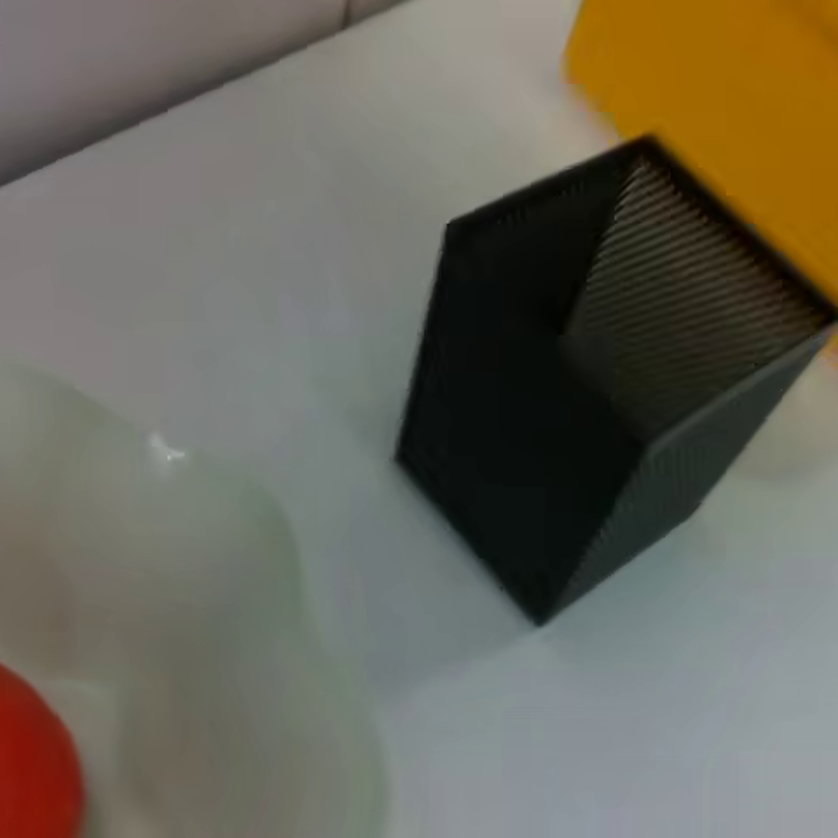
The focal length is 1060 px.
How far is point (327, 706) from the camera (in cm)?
29.8
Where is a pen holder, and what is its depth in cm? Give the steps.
Location: (617, 332)
Opposite edges: (440, 507), (723, 207)
Size in pixels = √((723 - 440)² + (507 - 207)²) = 412 px
True size ≈ 12.1 cm
Distance = focal length × true size / size in pixels = 1060 × 12.1 / 412 = 31.1 cm
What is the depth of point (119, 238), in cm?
37.3
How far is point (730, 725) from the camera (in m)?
0.323
